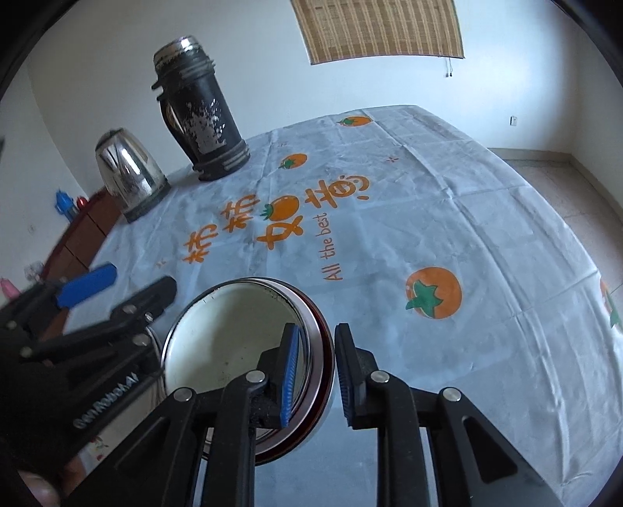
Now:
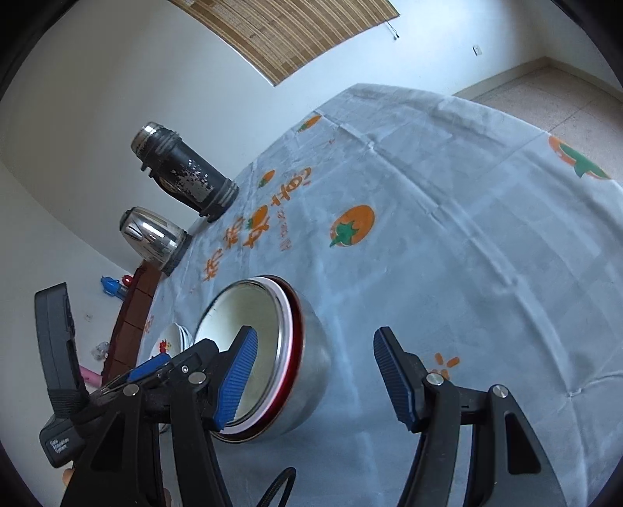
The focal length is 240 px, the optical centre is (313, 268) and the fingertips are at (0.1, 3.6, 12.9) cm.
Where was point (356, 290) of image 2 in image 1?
[438, 380]
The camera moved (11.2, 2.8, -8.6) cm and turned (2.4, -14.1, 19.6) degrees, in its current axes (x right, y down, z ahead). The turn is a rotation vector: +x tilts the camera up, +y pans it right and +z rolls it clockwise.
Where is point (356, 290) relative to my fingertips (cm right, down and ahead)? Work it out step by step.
Match in image 1: (438, 380)
Lens distortion: too large to triangulate
Depth ~ 19.8 cm
Right of the camera = (x - centre x) * depth / focal length = (356 - 313) * 19.8 / 240 = 3.5 cm
Down from the camera = (y - centre y) * depth / focal length = (290 - 268) * 19.8 / 240 = 1.8 cm
From the fingertips = (right, down, depth) - fingertips = (3.5, 1.8, 19.8) - (0.1, 3.6, 12.9) = (3.4, -1.8, 6.9) cm
Between the fingers? no
